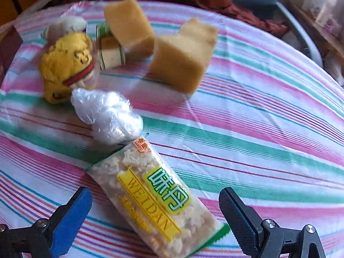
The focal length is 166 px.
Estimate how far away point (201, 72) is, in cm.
13.8
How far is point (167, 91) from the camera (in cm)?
17.0
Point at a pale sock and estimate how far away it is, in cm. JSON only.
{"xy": [64, 26], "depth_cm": 16.6}
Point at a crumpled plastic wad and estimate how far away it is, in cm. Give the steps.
Location: (107, 116)
Edges: (89, 125), (127, 98)
Span in the image = √((127 − 89)² + (125 − 98)²) = 47 px
Physical span ≈ 3.7 cm
Distance = focal length × physical span ÷ span in the image = 166 × 3.7 ÷ 47 = 13.1 cm
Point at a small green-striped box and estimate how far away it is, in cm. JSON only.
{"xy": [111, 50], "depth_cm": 15.7}
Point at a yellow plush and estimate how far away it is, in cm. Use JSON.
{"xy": [67, 66], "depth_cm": 11.8}
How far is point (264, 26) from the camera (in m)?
0.296
